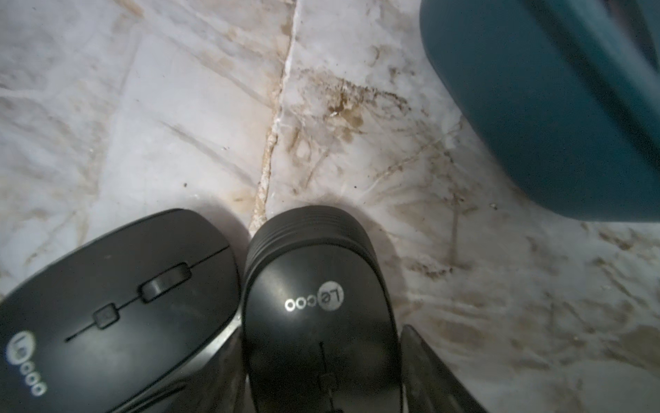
How far does the camera sit from the black mouse located at (x=313, y=274) (millimetres)?
81 mm
How far is the spot at (x=536, y=110) away from the spot at (x=228, y=128) (millimetres)?
133 mm
Would you say the spot at (x=213, y=166) is behind the spot at (x=536, y=110), depth-wise, from the camera's view?
Yes
what depth is the spot at (x=367, y=232) at
[millimetres]
115 mm
